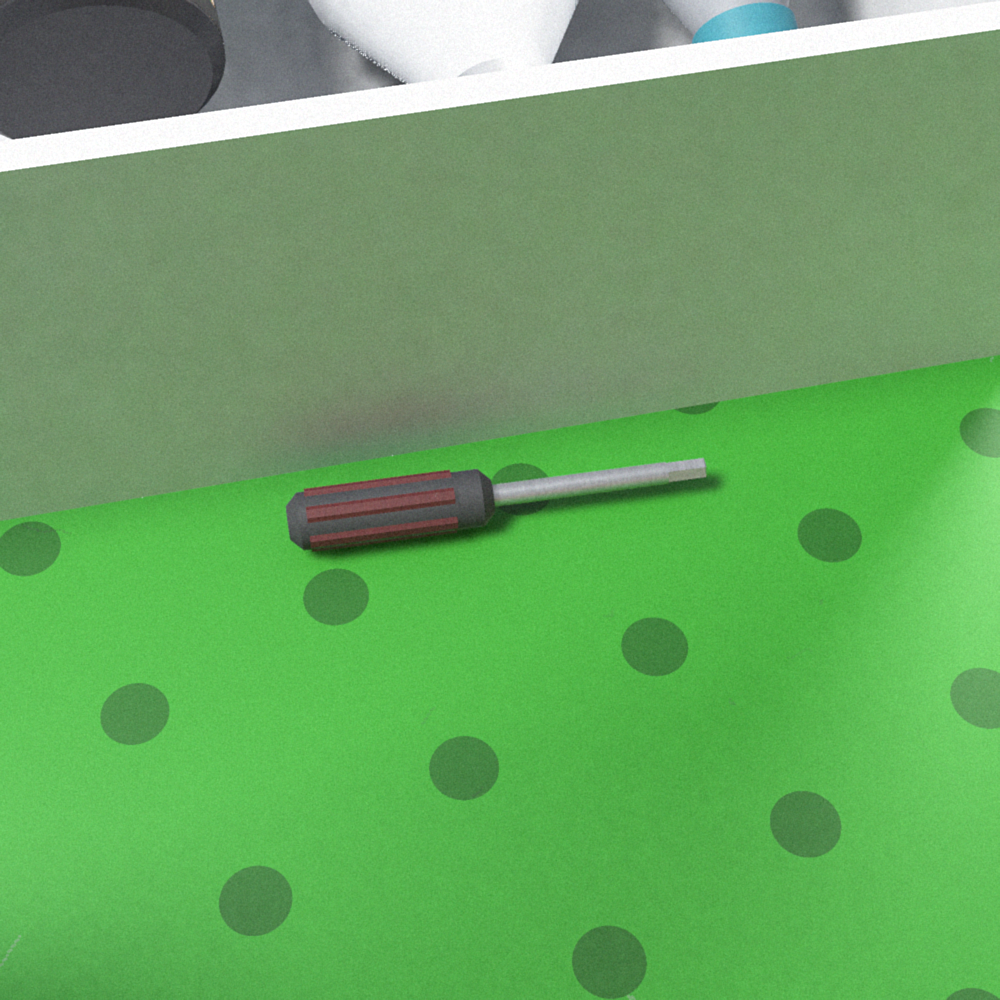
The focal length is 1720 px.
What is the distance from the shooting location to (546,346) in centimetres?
42.8

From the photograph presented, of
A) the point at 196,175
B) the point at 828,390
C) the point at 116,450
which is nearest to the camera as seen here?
the point at 196,175

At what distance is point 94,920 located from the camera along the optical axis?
38.3 cm

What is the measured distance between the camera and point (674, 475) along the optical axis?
0.44 meters

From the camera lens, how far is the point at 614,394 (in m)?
0.45

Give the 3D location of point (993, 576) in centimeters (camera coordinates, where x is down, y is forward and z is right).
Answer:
(1.9, 43.3, 12.4)

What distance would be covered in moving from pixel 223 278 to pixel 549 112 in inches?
3.21

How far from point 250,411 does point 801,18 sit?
0.23 m

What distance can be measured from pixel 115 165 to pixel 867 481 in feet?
0.69

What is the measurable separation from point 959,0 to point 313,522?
0.720 feet

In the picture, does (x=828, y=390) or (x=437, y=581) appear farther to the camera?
(x=828, y=390)

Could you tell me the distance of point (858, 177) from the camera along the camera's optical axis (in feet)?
1.31

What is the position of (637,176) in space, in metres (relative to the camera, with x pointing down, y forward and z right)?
(-0.072, 0.384, 0.031)

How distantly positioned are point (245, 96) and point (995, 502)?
25.1cm

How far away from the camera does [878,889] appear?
0.39m

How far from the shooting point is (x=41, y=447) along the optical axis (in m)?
0.42

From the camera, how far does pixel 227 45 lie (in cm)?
53.5

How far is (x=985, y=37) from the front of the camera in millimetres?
370

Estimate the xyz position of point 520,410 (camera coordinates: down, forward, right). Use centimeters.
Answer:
(-2.3, 44.8, 0.5)

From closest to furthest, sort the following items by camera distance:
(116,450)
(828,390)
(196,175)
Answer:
(196,175), (116,450), (828,390)

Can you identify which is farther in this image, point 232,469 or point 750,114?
point 232,469

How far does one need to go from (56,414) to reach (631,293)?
0.462 feet

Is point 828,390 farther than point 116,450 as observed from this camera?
Yes
